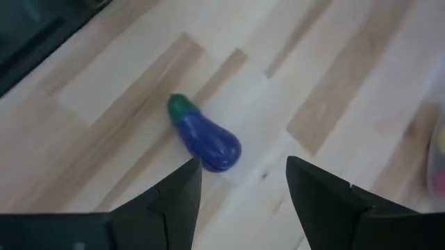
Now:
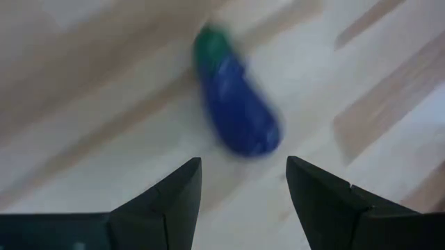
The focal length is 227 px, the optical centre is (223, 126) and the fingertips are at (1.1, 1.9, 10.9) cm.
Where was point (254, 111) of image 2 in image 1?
[214, 140]
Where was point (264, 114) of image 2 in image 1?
[223, 140]
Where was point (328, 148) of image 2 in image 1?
[291, 148]
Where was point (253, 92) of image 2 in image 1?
[210, 127]
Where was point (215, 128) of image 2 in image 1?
[197, 158]
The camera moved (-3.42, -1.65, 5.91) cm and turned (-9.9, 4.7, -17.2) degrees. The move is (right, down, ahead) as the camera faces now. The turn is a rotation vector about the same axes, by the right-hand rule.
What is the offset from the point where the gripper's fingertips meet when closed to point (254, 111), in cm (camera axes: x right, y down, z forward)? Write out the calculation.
Same point in image 1: (214, 140)
Lens distortion: small
With the camera's turn undone = (214, 140) rotated by (9.9, -4.7, 17.2) degrees = (197, 95)
Disparity in x = 197 - 254 = -57 px
Pixels from centre = 197 - 223 = -26 px
Depth = (focal length · move right - pixels from centre · move ahead) / disparity = (227 · (-3.42) - (-26) · 5.91) / (-57) = (-776.34 - (-153.66)) / (-57) = -622.68 / (-57) = 10.9 cm
Right of the camera = (x - centre x) · depth / focal length = (254 - 223) · 10.9 / 227 = 1.5 cm
Down from the camera = (y - centre y) · depth / focal length = (111 - 126) · 10.9 / 227 = -0.7 cm
From the fingertips = (right, down, depth) - fingertips = (1.5, -0.7, 10.9) - (1.1, 1.9, 10.9) = (0.4, -2.6, 0.0) cm
Between the fingers? no
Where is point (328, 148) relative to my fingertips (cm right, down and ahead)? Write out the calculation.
Same point in image 1: (291, 148)
Lens distortion: small
With the camera's turn undone = (291, 148) rotated by (9.9, -4.7, 17.2) degrees = (267, 125)
Disparity in x = 267 - 328 = -61 px
Pixels from centre = 267 - 223 = 44 px
Depth = (focal length · move right - pixels from centre · move ahead) / disparity = (227 · (-3.42) - 44 · 5.91) / (-61) = (-776.34 - 260.04) / (-61) = -1036.38 / (-61) = 17.0 cm
Right of the camera = (x - centre x) · depth / focal length = (328 - 223) · 17.0 / 227 = 7.9 cm
Down from the camera = (y - centre y) · depth / focal length = (148 - 126) · 17.0 / 227 = 1.6 cm
From the fingertips = (right, down, depth) - fingertips = (7.9, 1.6, 17.0) - (1.1, 1.9, 10.9) = (6.8, -0.3, 6.1) cm
Between the fingers? no
